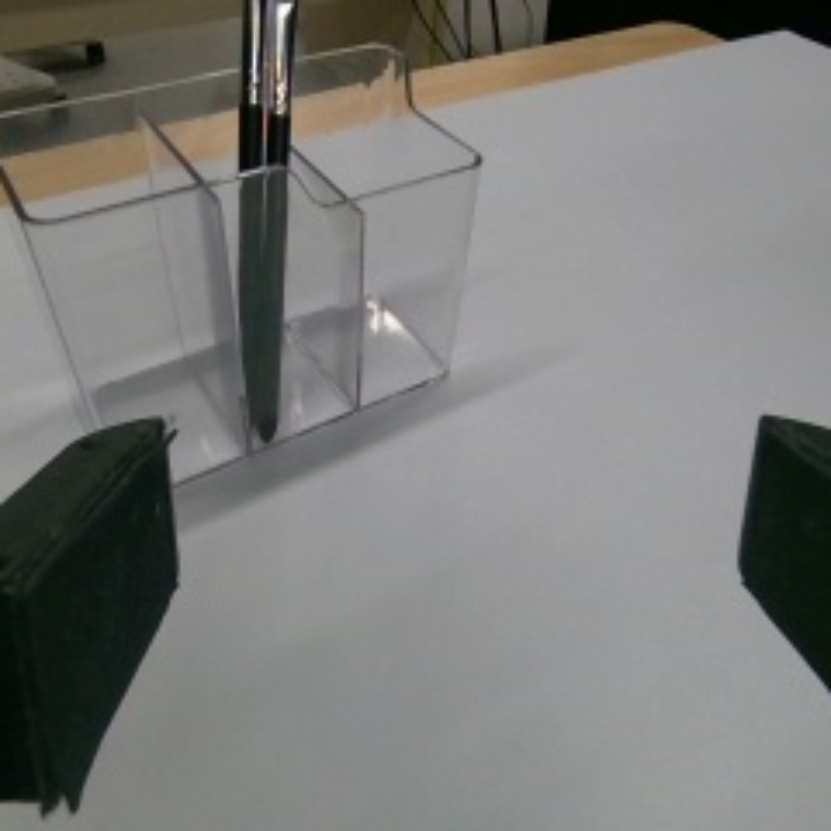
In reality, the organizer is 5.0 inches wide.
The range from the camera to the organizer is 8.5 inches.
